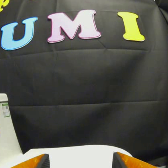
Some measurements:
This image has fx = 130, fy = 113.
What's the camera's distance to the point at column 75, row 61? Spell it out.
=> Thirty-one inches.
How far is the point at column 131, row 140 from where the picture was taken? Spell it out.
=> Twenty-eight inches.
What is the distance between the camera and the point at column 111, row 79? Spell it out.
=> Thirty-one inches.
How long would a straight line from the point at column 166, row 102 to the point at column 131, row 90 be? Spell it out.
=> Eleven inches.
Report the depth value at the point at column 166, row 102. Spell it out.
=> Thirty inches.
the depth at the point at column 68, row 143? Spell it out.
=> Twenty-eight inches.
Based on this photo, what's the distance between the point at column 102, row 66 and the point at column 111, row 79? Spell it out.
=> Four inches.
